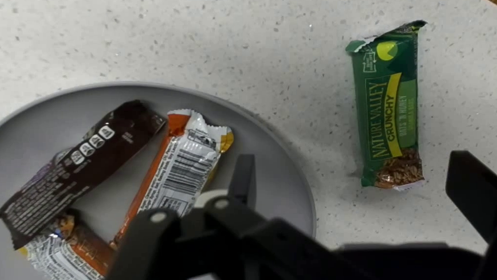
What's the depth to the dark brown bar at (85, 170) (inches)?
9.1
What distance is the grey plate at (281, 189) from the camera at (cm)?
28.7
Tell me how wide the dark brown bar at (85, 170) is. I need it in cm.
3.1
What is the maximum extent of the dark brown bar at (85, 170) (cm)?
12.6
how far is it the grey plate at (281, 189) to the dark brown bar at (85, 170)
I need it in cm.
14.0
